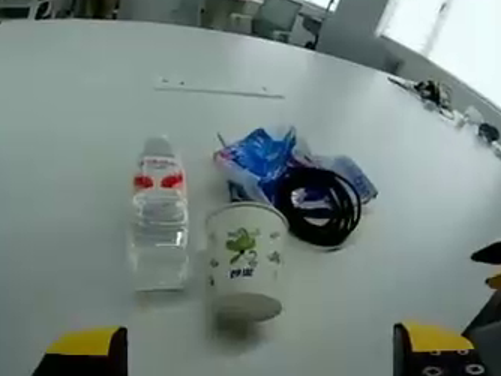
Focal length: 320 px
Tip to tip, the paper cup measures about 9.6 cm.
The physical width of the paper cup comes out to 5.7 cm.
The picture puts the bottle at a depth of 24.7 cm.
